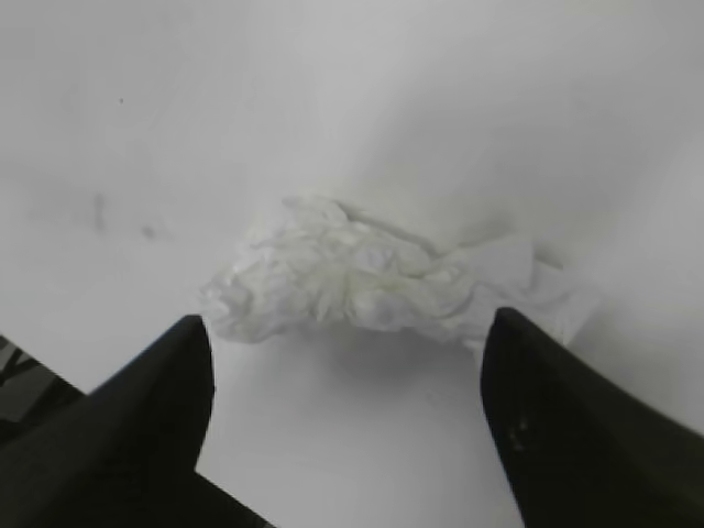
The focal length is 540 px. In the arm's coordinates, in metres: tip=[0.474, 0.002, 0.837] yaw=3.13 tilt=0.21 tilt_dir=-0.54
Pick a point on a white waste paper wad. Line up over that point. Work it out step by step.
White waste paper wad: at (321, 268)
Where the gripper would land: (370, 290)
Gap right in the image ≈ -0.015 m
Gap up in the image ≈ 0.005 m
Image right, in the arm's axes = (cos(yaw), sin(yaw)) = (cos(3.13), sin(3.13)) = (-1.000, 0.012)
Image up, in the arm's axes = (-sin(yaw), cos(yaw)) = (-0.012, -1.000)
Move = gap right · image right + gap up · image up = -0.015 · (-1.000, 0.012) + 0.005 · (-0.012, -1.000) = (0.015, -0.005) m
Goal = tip + move = (0.474, 0.002) + (0.015, -0.005) = (0.489, -0.003) m
Length of the move = √(0.015² + (-0.005)²) = 0.016 m
Lined up before moving (within 0.02 m)? 0.016 < 0.02, so yes
